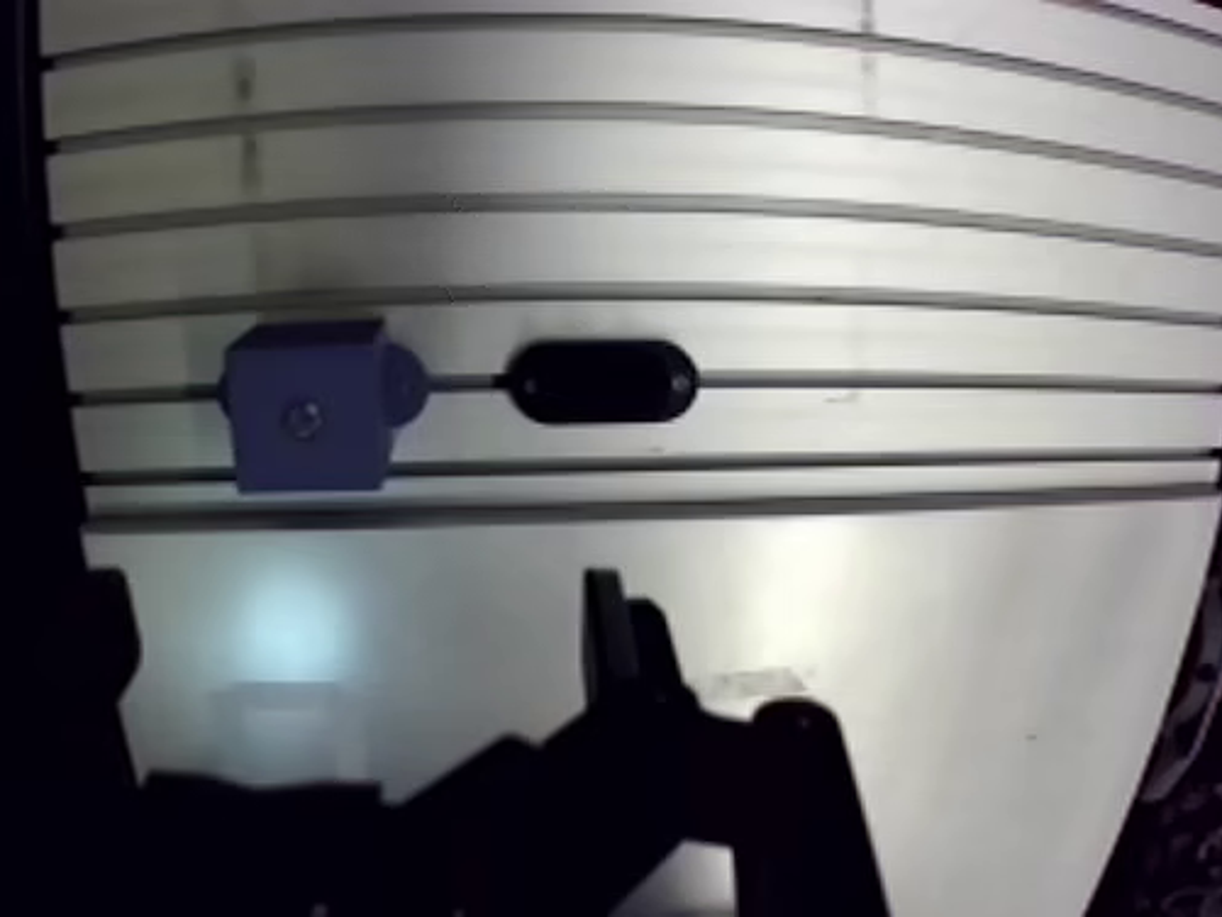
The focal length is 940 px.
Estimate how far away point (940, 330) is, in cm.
51.9
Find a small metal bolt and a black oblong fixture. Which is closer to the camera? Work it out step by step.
Small metal bolt: at (303, 415), depth ≈ 44.9 cm
Black oblong fixture: at (576, 381), depth ≈ 50.9 cm
Comparison: 44.9 < 50.9
Closer to the camera: small metal bolt
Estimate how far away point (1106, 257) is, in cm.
50.5
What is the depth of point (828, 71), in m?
0.466
